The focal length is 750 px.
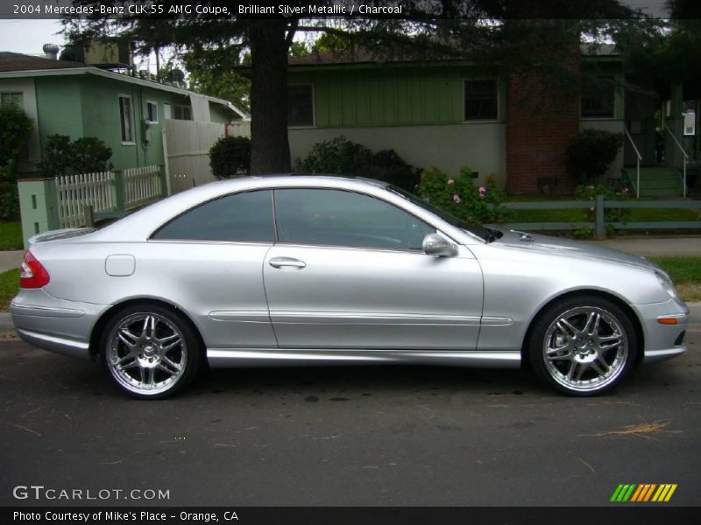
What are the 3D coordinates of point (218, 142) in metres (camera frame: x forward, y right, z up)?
(20.80, -3.65, 3.34)

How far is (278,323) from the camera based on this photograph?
208 inches

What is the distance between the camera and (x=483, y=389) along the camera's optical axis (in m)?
5.65

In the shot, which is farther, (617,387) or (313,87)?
(313,87)

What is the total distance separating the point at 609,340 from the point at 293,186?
2.52m

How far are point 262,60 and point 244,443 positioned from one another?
859 cm

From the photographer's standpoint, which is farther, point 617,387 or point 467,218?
point 467,218

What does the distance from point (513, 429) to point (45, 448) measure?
294 cm

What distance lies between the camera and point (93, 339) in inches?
214

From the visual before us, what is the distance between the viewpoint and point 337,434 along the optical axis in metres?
4.80

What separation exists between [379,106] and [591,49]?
9122 mm

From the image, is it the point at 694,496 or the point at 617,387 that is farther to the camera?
the point at 617,387

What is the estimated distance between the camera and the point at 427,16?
11156mm

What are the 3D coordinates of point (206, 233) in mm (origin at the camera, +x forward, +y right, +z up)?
(5488, -1053, 215)

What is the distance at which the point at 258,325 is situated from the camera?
5305 mm

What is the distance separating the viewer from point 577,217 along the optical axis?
14211mm

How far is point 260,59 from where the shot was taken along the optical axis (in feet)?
39.3

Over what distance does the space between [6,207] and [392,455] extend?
14.4 metres

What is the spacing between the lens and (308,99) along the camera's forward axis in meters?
20.2

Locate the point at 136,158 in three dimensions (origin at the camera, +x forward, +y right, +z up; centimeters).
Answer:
(2178, -621, 301)

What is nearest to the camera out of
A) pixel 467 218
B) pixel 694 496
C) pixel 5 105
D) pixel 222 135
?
pixel 694 496

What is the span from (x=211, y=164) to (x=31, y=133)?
15.5ft

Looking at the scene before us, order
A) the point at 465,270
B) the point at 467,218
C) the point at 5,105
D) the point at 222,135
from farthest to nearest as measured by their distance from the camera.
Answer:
the point at 222,135, the point at 5,105, the point at 467,218, the point at 465,270
